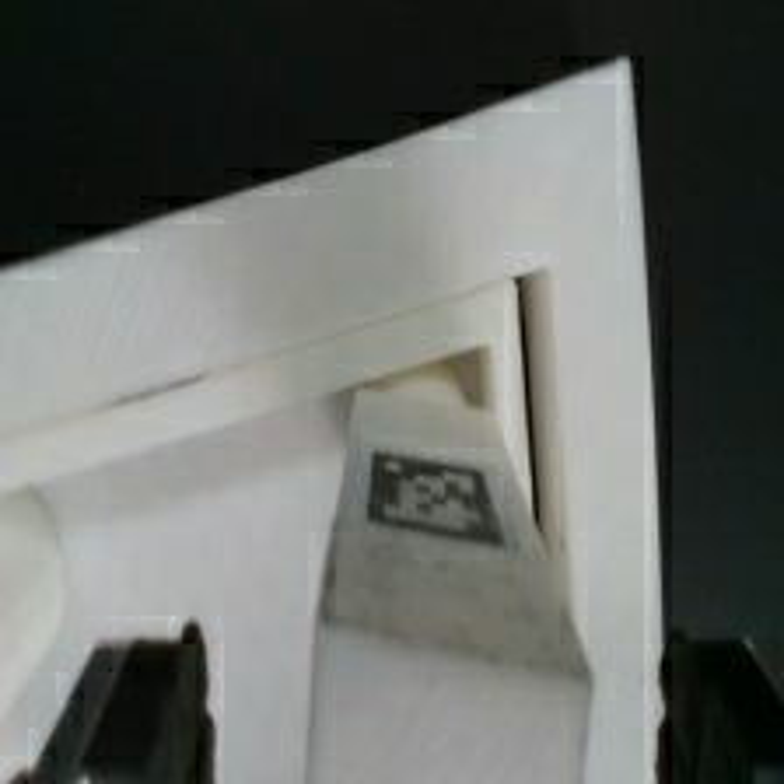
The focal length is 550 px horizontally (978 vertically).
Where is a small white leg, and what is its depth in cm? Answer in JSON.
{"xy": [439, 526], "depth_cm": 8.4}
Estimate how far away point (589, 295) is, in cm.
12.1
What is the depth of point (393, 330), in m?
0.122
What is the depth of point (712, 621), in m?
0.157
